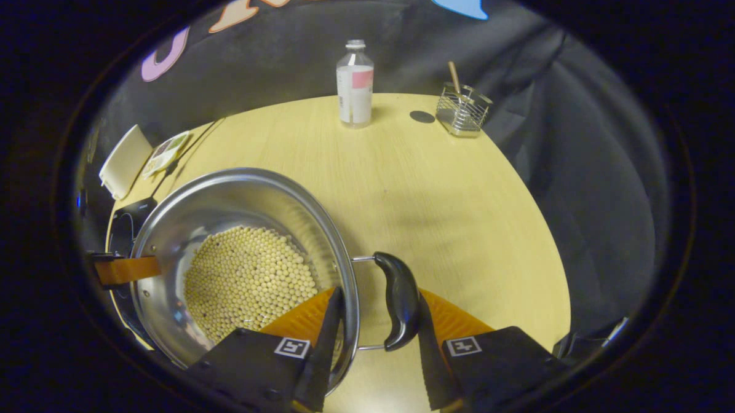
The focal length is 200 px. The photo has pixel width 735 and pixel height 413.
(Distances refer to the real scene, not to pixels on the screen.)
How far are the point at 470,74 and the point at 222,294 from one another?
73.7 cm

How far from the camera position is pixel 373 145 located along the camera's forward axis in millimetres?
318

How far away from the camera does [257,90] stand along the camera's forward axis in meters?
0.35

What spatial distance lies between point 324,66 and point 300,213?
1.371 ft

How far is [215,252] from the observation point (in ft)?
0.63

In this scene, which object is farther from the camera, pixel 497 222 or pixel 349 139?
pixel 349 139

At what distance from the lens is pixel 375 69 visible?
37.0 cm

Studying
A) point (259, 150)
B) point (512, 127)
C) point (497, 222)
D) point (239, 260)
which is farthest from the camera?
point (512, 127)

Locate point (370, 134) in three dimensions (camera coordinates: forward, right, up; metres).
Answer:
(0.333, 0.005, 0.146)

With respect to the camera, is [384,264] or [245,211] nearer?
[384,264]

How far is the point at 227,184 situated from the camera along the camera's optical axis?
0.552 ft

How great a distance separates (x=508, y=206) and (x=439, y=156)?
0.15 metres

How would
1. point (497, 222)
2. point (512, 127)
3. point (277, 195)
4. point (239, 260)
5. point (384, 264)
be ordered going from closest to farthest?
point (384, 264)
point (277, 195)
point (239, 260)
point (497, 222)
point (512, 127)

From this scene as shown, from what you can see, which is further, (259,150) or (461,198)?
(259,150)

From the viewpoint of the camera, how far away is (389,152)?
309 millimetres

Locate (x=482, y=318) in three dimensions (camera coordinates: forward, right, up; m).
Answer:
(0.169, 0.136, -0.151)

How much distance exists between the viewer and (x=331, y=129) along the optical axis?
0.34 metres

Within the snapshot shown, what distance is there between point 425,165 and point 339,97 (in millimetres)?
204

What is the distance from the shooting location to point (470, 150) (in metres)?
0.33

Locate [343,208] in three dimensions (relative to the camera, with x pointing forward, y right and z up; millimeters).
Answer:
(248, -30, -3)

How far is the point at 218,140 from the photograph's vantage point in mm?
331

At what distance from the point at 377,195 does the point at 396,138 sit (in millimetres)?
145

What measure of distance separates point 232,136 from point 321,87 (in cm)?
24.7
